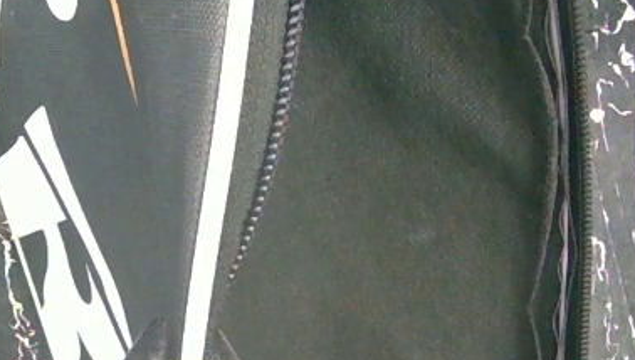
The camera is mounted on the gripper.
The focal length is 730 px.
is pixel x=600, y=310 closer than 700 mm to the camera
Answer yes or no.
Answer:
yes
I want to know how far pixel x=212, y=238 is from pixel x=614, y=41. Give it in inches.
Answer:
~13 in
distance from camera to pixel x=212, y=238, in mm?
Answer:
~79 mm
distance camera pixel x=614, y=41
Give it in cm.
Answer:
~37 cm
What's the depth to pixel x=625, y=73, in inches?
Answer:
~15 in
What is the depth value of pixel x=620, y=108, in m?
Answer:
~0.37 m
